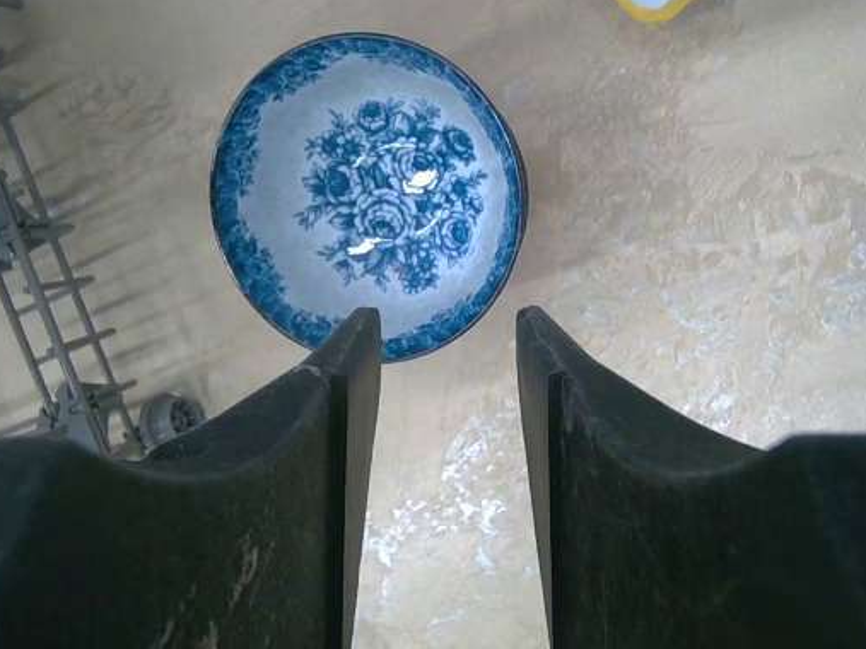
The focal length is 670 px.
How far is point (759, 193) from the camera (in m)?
0.309
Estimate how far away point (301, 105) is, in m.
0.261
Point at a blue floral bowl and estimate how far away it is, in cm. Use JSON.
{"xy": [369, 187], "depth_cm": 28.6}
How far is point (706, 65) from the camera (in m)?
0.309
